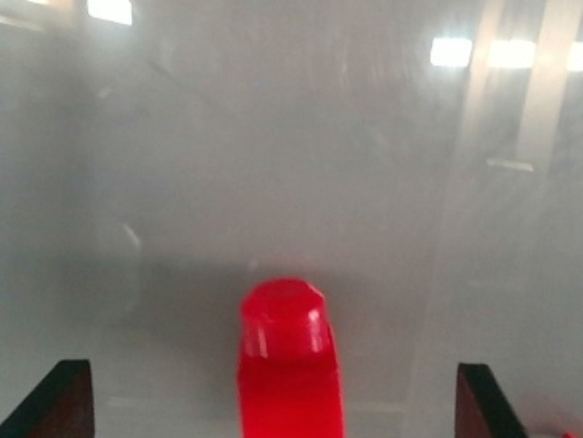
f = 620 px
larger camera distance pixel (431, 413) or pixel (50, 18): Pixel (431, 413).
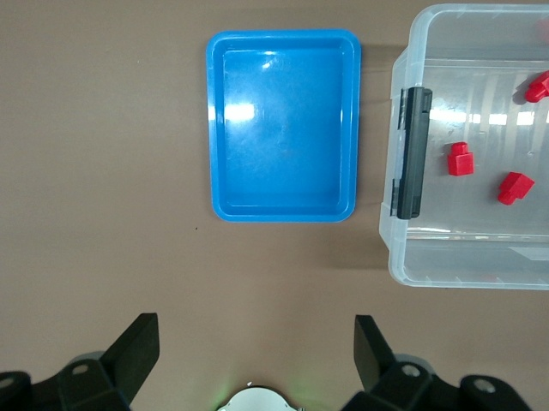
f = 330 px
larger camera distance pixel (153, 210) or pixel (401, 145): Pixel (153, 210).
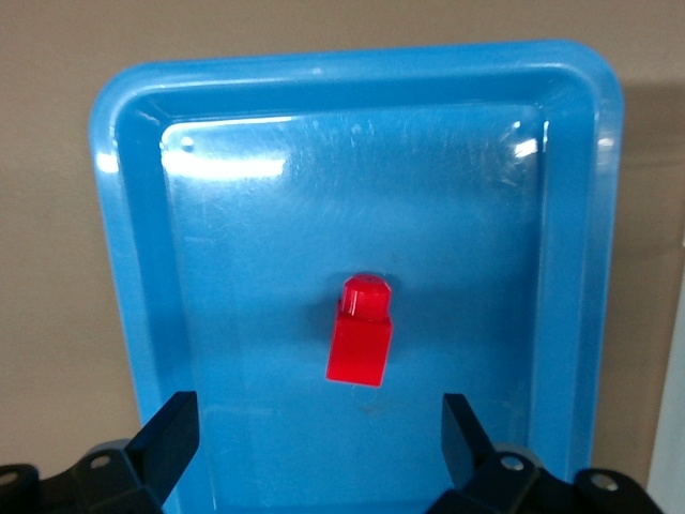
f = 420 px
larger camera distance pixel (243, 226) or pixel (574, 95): Pixel (243, 226).
